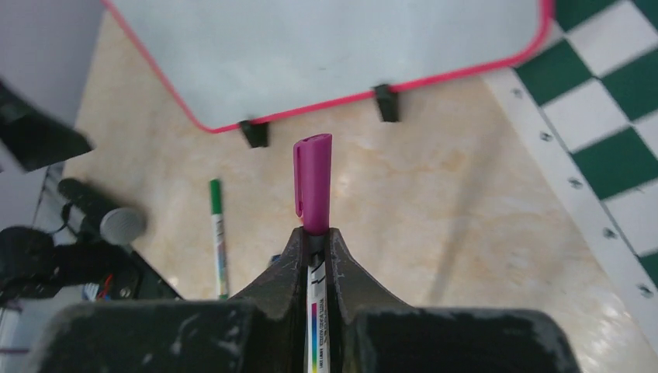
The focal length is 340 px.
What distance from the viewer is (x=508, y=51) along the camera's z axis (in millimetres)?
223

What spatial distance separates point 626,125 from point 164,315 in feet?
0.909

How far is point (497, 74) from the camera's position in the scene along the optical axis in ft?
0.830

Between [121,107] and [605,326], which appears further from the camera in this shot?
[121,107]

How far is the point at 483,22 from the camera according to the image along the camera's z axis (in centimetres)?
21.7

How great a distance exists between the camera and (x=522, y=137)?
0.242m

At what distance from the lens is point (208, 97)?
1.161 ft

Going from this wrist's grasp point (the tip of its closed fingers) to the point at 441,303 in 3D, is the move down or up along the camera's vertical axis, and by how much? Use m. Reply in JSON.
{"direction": "down", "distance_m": 0.070}

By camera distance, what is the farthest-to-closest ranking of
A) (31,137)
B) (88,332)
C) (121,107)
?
(121,107), (31,137), (88,332)

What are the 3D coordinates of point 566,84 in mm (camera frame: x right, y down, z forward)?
(164, -72, 229)

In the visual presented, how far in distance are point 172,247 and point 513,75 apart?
43.3 centimetres

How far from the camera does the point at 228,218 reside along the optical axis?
0.396 m

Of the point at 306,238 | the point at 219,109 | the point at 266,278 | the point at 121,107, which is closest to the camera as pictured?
the point at 266,278

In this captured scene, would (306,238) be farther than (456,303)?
No

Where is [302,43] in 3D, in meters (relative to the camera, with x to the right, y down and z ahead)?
(-0.022, -0.119, 0.273)

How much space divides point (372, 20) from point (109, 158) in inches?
20.27

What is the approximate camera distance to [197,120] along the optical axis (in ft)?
1.261

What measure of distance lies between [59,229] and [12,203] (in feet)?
0.468

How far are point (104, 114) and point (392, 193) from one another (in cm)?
54.5

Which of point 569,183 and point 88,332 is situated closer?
point 88,332

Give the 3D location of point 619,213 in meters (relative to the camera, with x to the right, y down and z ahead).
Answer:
(0.184, 0.015, 0.210)

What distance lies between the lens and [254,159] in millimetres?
381

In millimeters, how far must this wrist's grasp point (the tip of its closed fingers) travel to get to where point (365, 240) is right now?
159

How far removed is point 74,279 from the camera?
467mm

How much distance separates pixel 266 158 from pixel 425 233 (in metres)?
0.190

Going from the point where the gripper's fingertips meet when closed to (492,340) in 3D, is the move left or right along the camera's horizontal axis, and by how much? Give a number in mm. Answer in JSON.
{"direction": "right", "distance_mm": 20}

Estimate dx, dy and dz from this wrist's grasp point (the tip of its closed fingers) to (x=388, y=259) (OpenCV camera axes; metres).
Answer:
(0.055, 0.041, 0.140)
